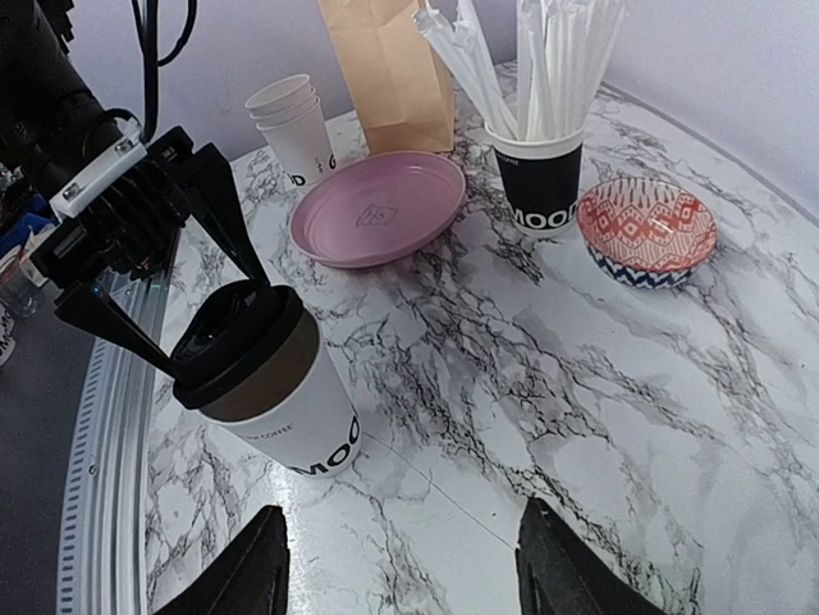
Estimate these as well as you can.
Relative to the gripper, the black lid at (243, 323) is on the left.
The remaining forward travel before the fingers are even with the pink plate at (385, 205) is 432 mm.
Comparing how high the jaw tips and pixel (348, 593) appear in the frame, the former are higher.
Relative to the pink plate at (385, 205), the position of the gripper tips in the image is lower.
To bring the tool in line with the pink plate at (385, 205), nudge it left.
